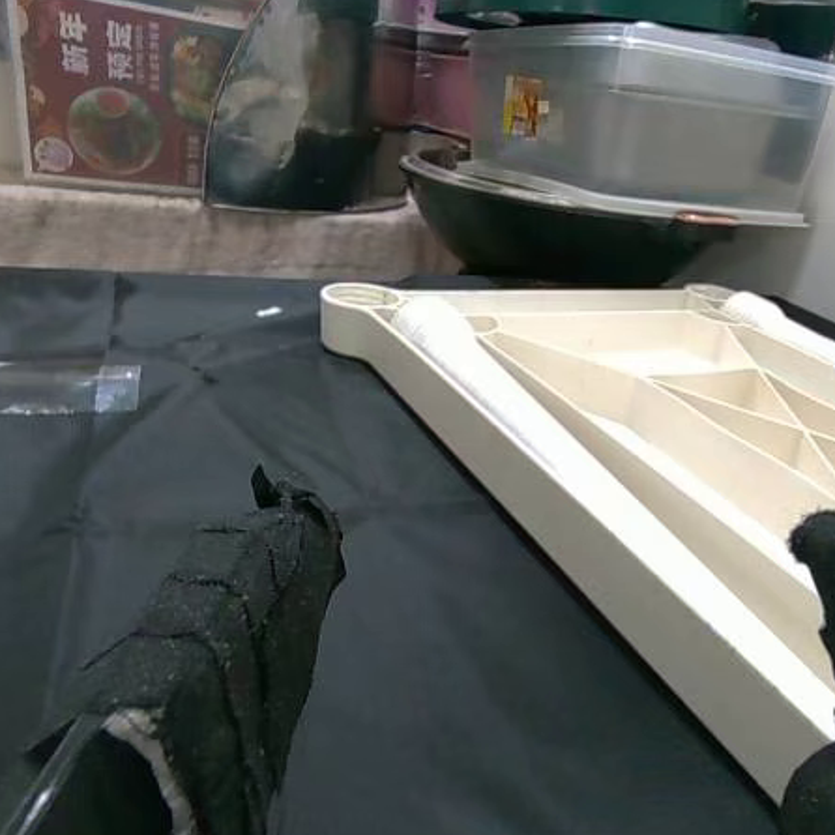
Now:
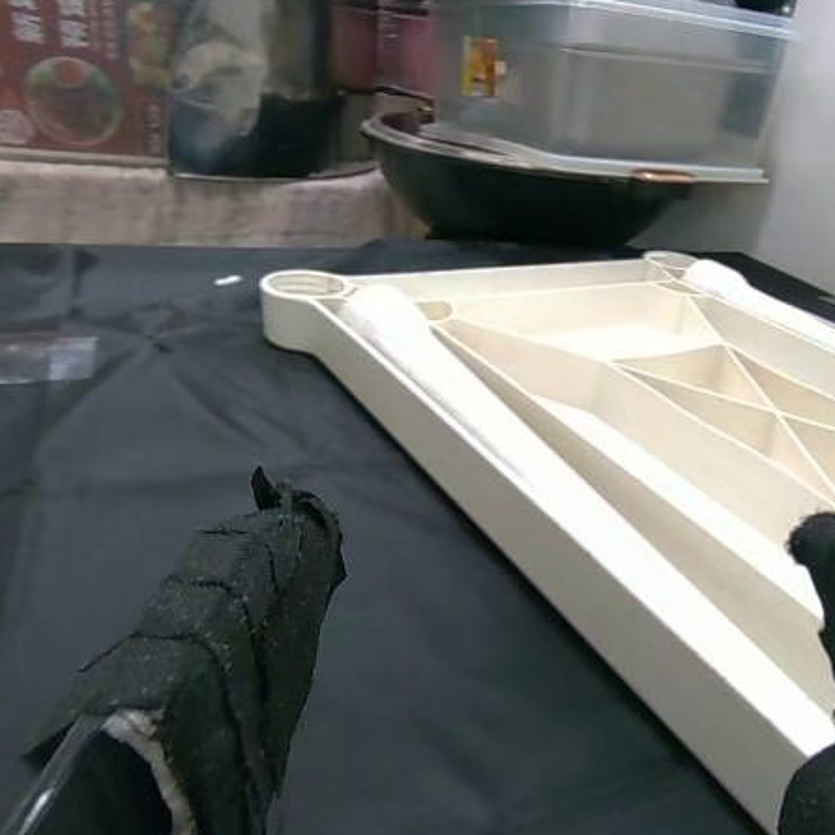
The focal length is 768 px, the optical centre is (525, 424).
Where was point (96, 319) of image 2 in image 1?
[139, 348]
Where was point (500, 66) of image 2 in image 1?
[543, 106]
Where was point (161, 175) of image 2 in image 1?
[197, 205]
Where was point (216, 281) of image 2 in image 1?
[257, 312]
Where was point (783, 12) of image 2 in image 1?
[828, 58]
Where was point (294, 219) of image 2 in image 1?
[326, 252]
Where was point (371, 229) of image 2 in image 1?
[402, 264]
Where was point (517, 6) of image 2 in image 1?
[562, 47]
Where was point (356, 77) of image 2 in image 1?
[392, 115]
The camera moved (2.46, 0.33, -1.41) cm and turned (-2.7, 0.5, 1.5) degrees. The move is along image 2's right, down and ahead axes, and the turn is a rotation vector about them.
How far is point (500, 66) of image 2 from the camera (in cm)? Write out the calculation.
Match in image 1: (543, 106)
Lens distortion: small
Without the rotation = (543, 106) rotated by (2.7, -0.5, -1.5) degrees = (528, 62)
Shift in x = 528 - 500 = 28 px
Pixels from centre = 528 - 525 = 3 px
Depth = (focal length * move right - pixels from centre * move ahead) / shift = (768 * 2.46 - 3 * (-1.41)) / 28 = (1889.28 - (-4.23)) / 28 = 1893.51 / 28 = 67.6 cm
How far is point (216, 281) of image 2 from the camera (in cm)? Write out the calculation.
Match in image 1: (257, 312)
Lens distortion: small
Without the rotation = (257, 312) rotated by (2.7, -0.5, -1.5) degrees = (244, 282)
Shift in x = 244 - 216 = 28 px
Pixels from centre = 244 - 525 = -281 px
Depth = (focal length * move right - pixels from centre * move ahead) / shift = (768 * 2.46 - (-281) * (-1.41)) / 28 = (1889.28 - 396.21) / 28 = 1493.07 / 28 = 53.3 cm
